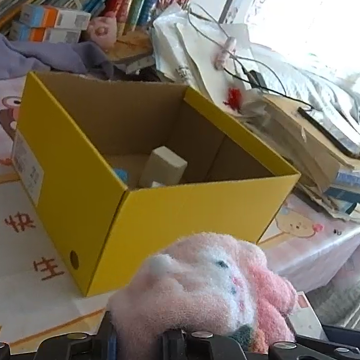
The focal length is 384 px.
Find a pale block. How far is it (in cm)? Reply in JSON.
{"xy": [163, 166], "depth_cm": 44.7}
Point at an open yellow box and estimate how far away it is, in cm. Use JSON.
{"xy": [157, 211], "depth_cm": 28.5}
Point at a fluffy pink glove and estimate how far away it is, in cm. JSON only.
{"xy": [196, 286], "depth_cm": 12.9}
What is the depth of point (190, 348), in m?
0.105
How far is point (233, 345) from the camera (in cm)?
9.5
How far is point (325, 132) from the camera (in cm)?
63.1
